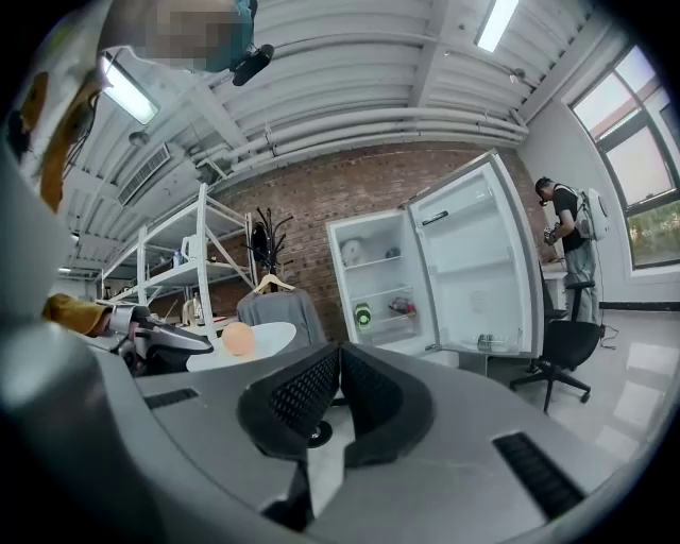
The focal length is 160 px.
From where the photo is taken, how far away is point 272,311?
888mm

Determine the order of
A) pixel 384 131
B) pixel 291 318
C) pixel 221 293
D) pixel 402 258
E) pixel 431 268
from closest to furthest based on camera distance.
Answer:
pixel 431 268, pixel 291 318, pixel 402 258, pixel 384 131, pixel 221 293

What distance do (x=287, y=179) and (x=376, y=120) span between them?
1.065m

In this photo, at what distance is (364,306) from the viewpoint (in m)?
1.019

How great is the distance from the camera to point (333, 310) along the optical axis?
137.2 cm

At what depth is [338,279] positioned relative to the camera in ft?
2.767

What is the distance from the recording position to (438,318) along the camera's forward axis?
2.263 feet

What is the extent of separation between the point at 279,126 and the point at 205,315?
64.47 inches

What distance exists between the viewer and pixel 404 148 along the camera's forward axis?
4.701 feet

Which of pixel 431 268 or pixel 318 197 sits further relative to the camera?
pixel 318 197

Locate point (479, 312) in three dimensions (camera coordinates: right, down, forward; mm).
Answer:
(553, 175, 510)

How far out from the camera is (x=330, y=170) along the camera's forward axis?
4.801ft

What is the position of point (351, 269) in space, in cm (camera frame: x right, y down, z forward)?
(8.3, 0.3, 125.8)

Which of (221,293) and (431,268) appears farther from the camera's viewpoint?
(221,293)

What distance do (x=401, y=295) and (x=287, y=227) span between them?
1.163 metres

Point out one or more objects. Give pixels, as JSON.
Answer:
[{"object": "person", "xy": [562, 228]}]

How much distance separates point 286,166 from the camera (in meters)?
1.511

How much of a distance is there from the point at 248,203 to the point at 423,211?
165.4 cm
